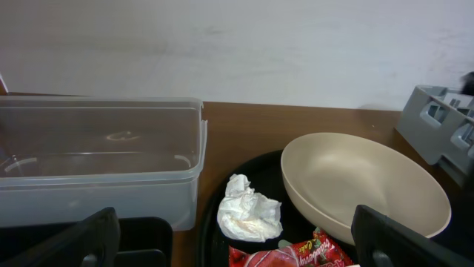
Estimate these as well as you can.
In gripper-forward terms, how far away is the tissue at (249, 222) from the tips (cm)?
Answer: About 14.1cm
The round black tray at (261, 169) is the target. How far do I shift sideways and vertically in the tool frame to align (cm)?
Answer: 3.5cm right and 14.9cm down
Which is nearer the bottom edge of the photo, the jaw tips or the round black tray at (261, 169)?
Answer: The jaw tips
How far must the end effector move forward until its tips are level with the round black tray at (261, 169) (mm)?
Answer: About 252mm
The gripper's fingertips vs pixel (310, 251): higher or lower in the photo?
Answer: Higher
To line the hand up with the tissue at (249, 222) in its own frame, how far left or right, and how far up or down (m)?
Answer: 0.012m right and 0.150m down
